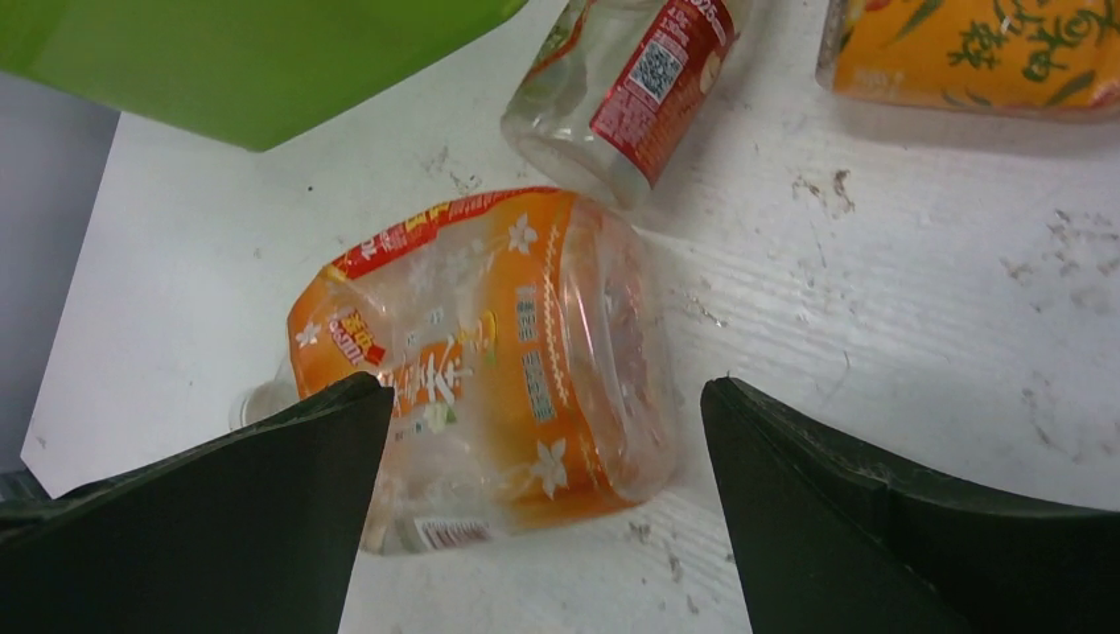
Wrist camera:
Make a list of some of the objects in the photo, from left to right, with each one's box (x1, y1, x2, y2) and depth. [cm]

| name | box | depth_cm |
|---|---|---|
| green plastic box | [0, 0, 526, 151] | 27.4 |
| clear bottle with red label | [502, 0, 752, 209] | 16.9 |

